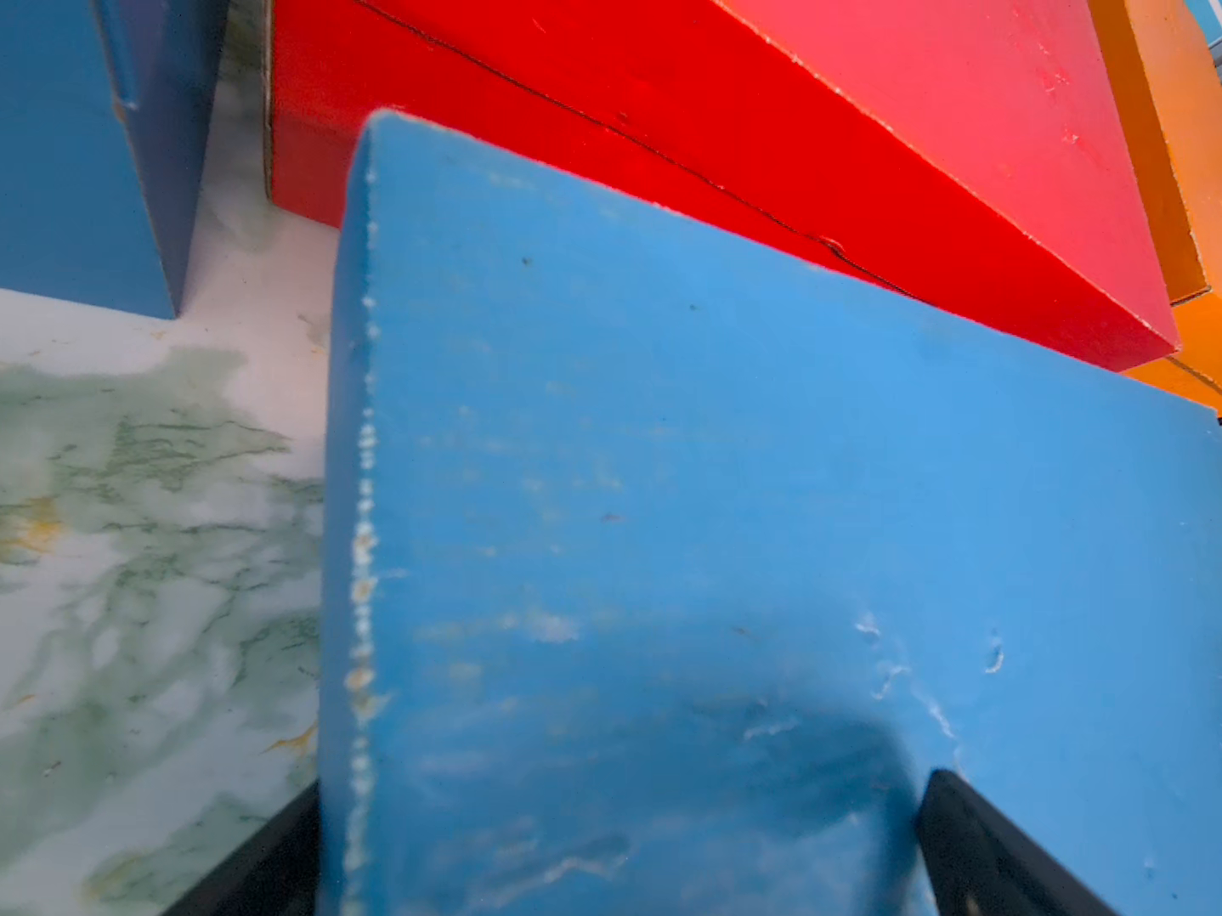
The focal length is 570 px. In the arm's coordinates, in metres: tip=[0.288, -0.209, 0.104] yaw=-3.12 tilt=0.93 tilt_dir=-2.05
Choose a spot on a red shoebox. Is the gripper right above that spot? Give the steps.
Red shoebox: pixel (901, 139)
Where the gripper would land: (626, 803)
Error right in the picture: about 0.065 m
Error up in the picture: about 0.144 m
Picture right, in the arm's axes = (cos(yaw), sin(yaw)) = (cos(-3.12), sin(-3.12)) = (-1.000, -0.022)
Picture up, in the arm's axes = (-sin(yaw), cos(yaw)) = (0.022, -1.000)
Move = error right * picture right + error up * picture up = 0.065 * (-1.000, -0.022) + 0.144 * (0.022, -1.000) = (-0.062, -0.145) m
Goal = tip + move = (0.288, -0.209) + (-0.062, -0.145) = (0.226, -0.354) m
Distance to move = sqrt((-0.062)^2 + (-0.145)^2) = 0.158 m
Lined up (within 0.02 m)? 0.158 >= 0.02, so no
